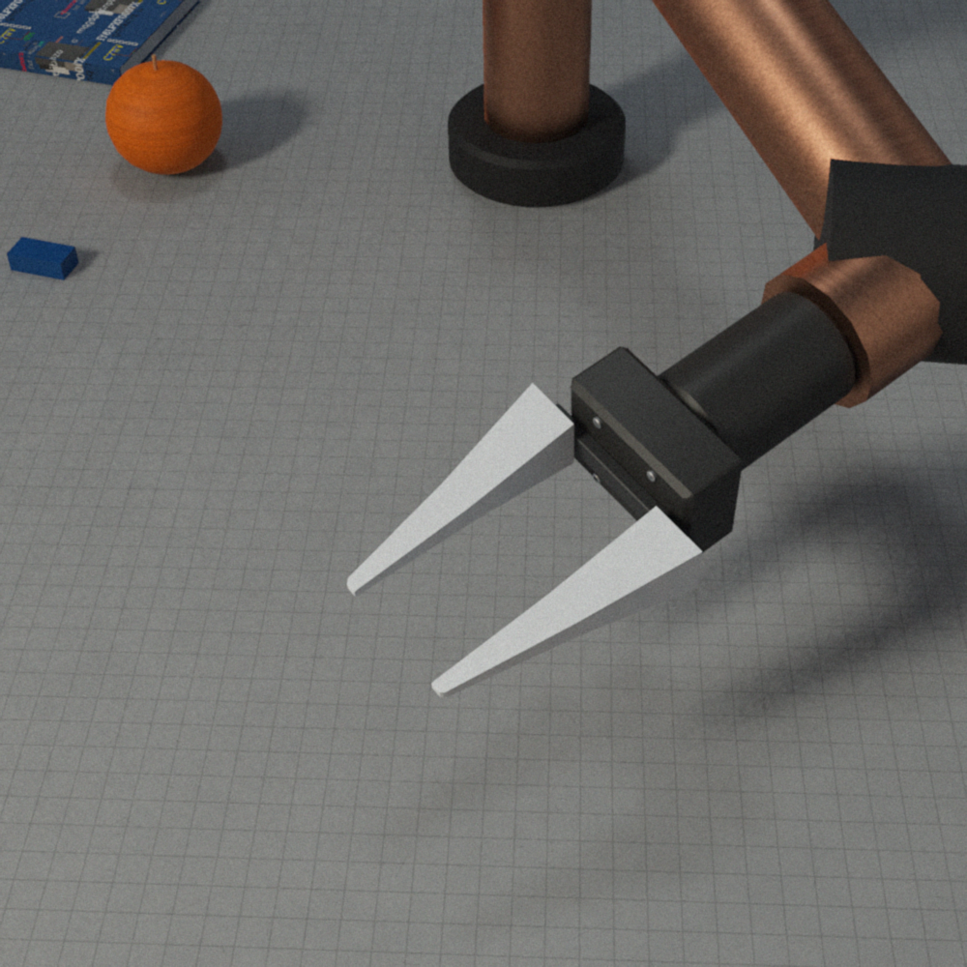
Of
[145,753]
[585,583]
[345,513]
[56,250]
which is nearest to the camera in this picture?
[585,583]

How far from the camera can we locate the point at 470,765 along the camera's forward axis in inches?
28.85

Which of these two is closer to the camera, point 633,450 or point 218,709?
point 633,450

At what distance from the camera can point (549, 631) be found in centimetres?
64.3

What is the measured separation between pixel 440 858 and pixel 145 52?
28.67 inches

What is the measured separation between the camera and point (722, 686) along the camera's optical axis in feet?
2.505

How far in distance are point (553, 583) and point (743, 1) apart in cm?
29.4

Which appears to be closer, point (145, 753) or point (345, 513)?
point (145, 753)

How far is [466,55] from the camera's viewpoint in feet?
3.922

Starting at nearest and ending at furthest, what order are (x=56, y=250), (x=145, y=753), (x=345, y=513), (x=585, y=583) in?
(x=585, y=583) → (x=145, y=753) → (x=345, y=513) → (x=56, y=250)

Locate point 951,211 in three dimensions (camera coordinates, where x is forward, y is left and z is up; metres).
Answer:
(0.699, -0.200, 0.117)

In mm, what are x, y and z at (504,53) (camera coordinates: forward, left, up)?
(1007, -13, 266)

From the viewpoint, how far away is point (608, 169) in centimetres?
105.3

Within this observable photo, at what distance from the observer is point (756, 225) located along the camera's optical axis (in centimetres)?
103.3

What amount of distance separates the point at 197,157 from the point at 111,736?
1.496 ft

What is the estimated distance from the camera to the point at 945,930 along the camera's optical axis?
0.669m

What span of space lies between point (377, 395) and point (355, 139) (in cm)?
27.1

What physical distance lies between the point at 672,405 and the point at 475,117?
455 mm

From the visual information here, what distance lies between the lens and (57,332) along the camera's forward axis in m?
0.966

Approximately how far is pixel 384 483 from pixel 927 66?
1.867 feet

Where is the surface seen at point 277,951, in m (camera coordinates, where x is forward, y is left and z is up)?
(0.667, 0.084, -0.191)

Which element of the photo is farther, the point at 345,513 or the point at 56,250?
the point at 56,250

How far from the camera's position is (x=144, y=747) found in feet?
2.437
